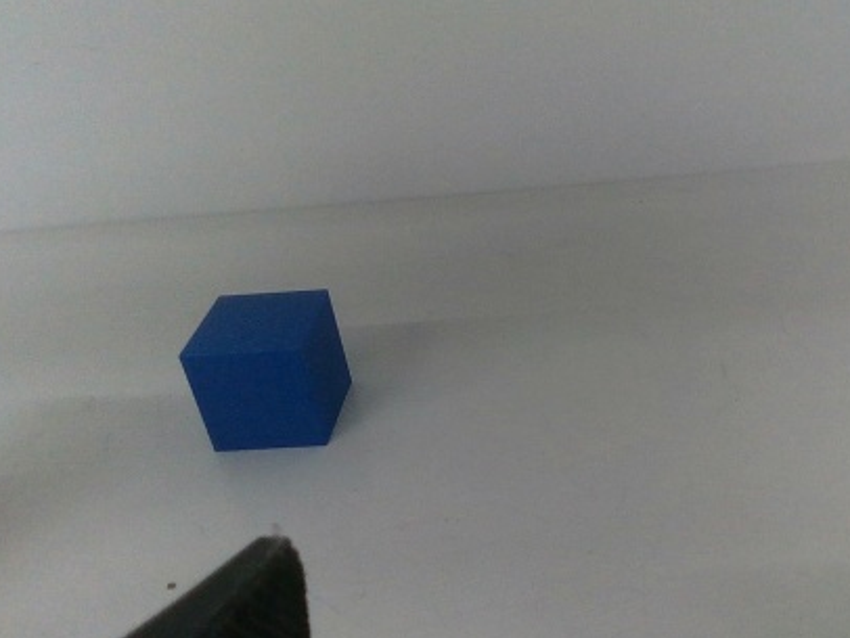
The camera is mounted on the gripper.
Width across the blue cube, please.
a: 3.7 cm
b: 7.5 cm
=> b
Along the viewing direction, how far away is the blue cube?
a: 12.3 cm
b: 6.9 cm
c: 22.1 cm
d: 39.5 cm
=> d
